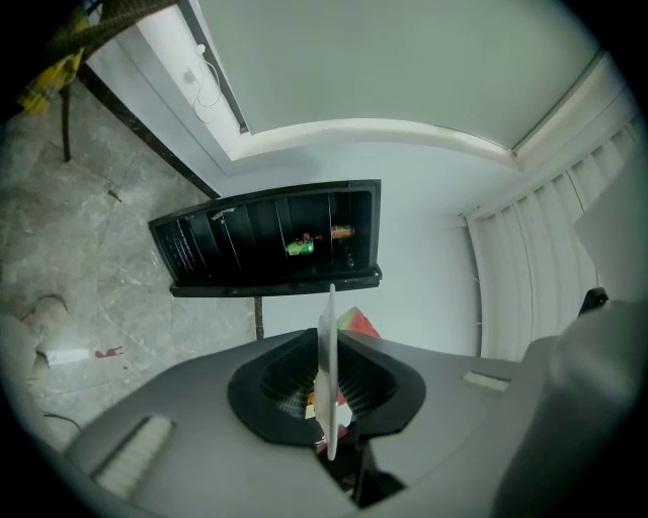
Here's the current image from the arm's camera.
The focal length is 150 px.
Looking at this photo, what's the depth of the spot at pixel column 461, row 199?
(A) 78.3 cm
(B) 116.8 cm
(B) 116.8 cm
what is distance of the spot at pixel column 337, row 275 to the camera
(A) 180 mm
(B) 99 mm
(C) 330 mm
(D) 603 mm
(D) 603 mm
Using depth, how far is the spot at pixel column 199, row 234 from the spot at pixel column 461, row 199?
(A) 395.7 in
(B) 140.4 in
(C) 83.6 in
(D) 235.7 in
(C) 83.6 in
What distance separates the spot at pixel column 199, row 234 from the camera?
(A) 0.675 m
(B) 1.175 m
(A) 0.675 m
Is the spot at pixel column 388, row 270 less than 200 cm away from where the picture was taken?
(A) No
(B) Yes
(B) Yes
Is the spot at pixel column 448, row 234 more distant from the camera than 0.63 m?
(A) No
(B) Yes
(B) Yes
